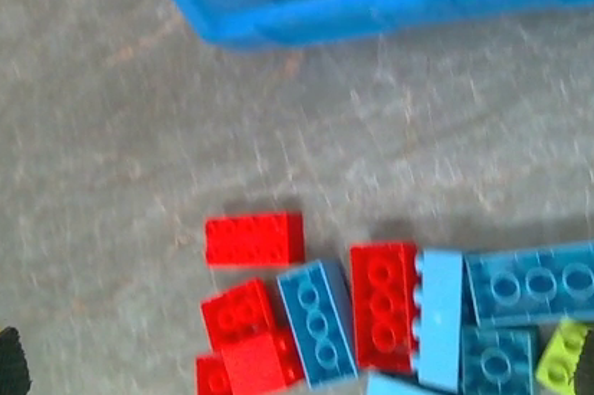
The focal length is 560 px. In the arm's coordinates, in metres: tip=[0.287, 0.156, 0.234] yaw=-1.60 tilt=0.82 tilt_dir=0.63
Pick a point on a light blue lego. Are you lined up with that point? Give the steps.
Light blue lego: pixel (537, 285)
Where the gripper would land if lowered vertically: (537, 278)
Gap right in the image ≈ -0.001 m
Gap up in the image ≈ -0.003 m
Image right, in the arm's axes = (cos(yaw), sin(yaw)) = (cos(-1.60), sin(-1.60)) = (-0.029, -1.000)
Image up, in the arm's axes = (-sin(yaw), cos(yaw)) = (1.000, -0.029)
Move = gap right × image right + gap up × image up = -0.001 × (-0.029, -1.000) + (-0.003) × (1.000, -0.029) = (-0.003, 0.001) m
Goal = tip + move = (0.287, 0.156) + (-0.003, 0.001) = (0.284, 0.157) m
Length of the move = √((-0.003)² + 0.001²) = 0.003 m
Lined up (within 0.02 m)? 0.003 < 0.02, so yes
